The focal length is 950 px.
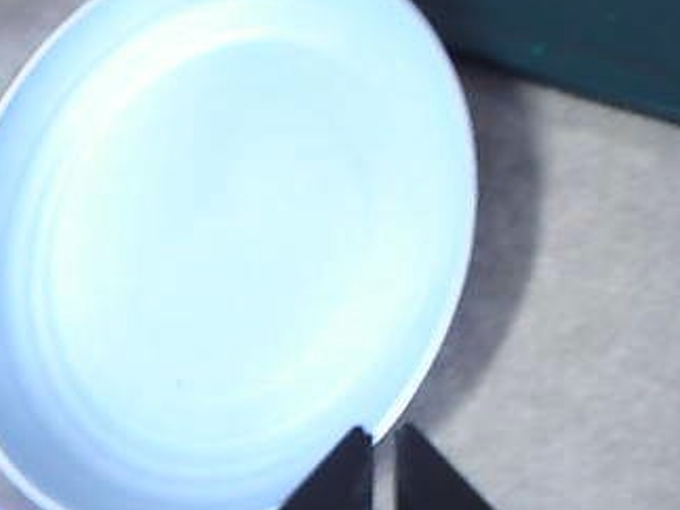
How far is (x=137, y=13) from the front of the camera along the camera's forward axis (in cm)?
34.7

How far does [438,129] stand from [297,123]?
0.056 metres

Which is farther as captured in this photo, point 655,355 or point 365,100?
point 365,100

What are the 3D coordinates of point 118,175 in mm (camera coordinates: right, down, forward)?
(-83, -30, 360)

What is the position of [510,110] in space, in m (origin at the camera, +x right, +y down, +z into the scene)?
(0.053, -0.045, 0.292)

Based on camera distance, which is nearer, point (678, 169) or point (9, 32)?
point (678, 169)

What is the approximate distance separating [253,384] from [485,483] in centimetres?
8.4

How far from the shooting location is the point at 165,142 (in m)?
0.354

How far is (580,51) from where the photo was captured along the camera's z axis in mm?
282

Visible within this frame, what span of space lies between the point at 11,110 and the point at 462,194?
177 mm

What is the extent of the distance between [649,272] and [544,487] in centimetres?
6.6

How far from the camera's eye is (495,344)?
10.89 inches

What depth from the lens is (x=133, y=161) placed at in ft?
1.174

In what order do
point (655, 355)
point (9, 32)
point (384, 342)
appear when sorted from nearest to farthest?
point (655, 355), point (384, 342), point (9, 32)

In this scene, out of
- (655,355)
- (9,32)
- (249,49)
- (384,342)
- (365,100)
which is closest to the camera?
(655,355)

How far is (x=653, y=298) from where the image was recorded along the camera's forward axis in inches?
10.21

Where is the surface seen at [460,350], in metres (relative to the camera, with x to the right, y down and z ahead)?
(0.036, 0.028, 0.281)

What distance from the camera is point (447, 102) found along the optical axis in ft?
0.916

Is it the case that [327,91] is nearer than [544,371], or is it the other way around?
[544,371]

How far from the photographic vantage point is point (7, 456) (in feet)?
1.019

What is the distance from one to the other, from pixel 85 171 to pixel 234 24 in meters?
0.083

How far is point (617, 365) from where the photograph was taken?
10.20 inches

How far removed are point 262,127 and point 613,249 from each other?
0.434ft
